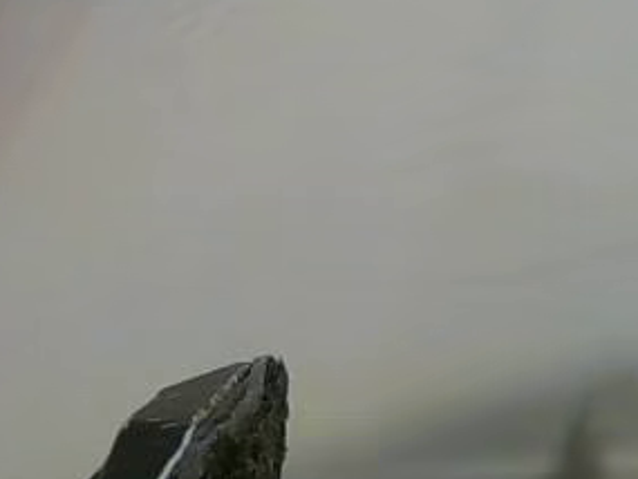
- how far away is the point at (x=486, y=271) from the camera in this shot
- The estimated depth of the point at (x=486, y=271) from the camera is 13.7 centimetres.
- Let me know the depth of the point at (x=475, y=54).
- The camera sees the point at (x=475, y=54) at a depth of 16.0 centimetres.
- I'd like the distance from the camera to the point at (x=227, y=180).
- From the viewpoint of this photo, the point at (x=227, y=180) is 16.2 centimetres away.
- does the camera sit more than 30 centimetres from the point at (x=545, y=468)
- No.
